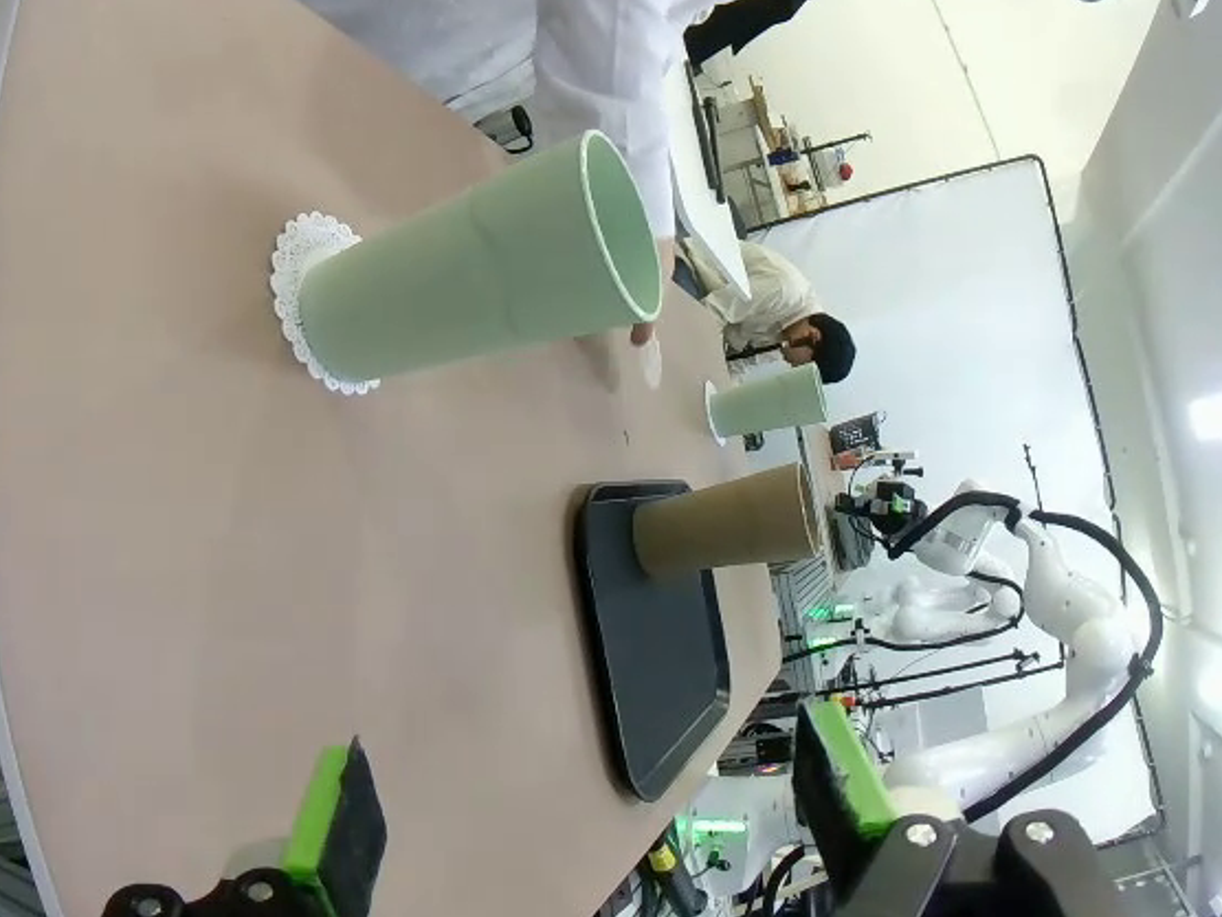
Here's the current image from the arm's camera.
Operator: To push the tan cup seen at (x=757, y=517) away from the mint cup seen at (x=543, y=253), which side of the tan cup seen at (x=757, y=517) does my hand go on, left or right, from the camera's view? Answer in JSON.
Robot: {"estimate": "left"}
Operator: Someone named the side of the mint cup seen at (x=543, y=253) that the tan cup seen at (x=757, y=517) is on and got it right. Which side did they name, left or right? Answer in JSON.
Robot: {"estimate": "right"}
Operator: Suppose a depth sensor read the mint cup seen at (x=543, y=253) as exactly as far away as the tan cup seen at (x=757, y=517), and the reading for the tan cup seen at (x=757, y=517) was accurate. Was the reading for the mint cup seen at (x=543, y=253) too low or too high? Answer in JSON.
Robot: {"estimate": "too high"}
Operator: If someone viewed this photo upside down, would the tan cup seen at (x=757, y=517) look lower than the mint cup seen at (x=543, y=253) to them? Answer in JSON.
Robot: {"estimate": "no"}
